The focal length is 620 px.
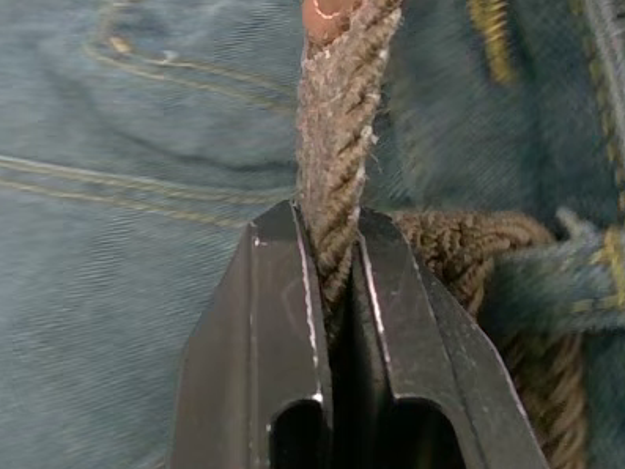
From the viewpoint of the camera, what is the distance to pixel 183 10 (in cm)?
18.4

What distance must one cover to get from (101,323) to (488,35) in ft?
0.355

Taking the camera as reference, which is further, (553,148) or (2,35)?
(2,35)

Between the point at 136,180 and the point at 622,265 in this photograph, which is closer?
the point at 622,265

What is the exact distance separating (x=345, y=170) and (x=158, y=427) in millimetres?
81

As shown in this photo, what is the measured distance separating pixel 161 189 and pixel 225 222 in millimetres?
23

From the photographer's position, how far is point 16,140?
0.182 m

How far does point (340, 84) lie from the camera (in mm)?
75

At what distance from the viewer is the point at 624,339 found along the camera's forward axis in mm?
95

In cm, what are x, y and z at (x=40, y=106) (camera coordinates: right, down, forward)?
(-8.5, -4.0, 18.6)

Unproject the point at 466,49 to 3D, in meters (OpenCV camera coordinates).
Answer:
(0.033, -0.040, 0.134)

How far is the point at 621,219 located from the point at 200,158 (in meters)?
0.097

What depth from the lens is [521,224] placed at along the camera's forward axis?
10.5cm

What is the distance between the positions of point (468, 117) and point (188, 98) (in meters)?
0.078

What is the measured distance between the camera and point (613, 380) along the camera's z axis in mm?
95

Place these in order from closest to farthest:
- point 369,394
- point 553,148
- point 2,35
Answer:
point 369,394, point 553,148, point 2,35

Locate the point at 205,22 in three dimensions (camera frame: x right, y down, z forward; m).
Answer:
(-0.032, -0.062, 0.178)

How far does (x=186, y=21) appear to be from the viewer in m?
0.181

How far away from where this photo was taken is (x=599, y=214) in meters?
0.103

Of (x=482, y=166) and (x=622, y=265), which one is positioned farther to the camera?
(x=482, y=166)

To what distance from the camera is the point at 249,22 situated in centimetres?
17.2

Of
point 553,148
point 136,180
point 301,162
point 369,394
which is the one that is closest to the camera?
point 369,394
